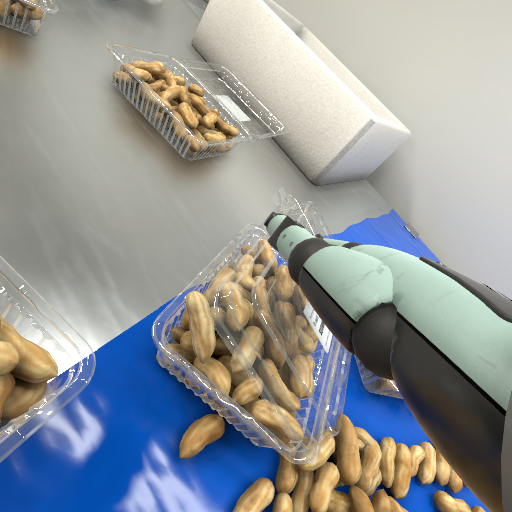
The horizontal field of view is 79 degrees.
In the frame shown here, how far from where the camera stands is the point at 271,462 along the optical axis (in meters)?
0.213

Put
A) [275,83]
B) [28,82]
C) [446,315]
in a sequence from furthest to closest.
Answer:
[275,83] → [28,82] → [446,315]

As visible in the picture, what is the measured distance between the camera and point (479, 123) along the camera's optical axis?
72.0cm

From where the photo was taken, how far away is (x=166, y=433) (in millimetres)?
186

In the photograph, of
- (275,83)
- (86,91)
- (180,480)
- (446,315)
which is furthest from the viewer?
(275,83)

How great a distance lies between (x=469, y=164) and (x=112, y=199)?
2.668 feet

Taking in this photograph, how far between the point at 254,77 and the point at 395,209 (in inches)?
20.59

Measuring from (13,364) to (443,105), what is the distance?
93.0 cm

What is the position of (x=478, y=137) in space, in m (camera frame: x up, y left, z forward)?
(0.277, -0.520, 0.726)

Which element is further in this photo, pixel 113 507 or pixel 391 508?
pixel 391 508

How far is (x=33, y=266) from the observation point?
0.200 metres

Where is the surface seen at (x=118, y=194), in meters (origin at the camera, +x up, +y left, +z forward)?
(0.056, 0.124, 0.281)

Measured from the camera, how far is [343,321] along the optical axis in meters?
0.080

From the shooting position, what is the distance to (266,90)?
1.901 ft

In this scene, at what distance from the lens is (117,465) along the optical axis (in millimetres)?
163

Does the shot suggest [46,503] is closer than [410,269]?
No

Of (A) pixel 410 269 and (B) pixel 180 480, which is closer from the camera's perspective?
(A) pixel 410 269

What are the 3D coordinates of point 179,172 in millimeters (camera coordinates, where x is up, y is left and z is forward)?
(96, 88, 356)

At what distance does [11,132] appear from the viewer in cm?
25.3

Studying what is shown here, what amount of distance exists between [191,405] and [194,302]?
71 millimetres

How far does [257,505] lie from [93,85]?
0.430m

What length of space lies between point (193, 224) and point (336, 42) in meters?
0.839

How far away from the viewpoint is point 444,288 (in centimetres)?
6.9
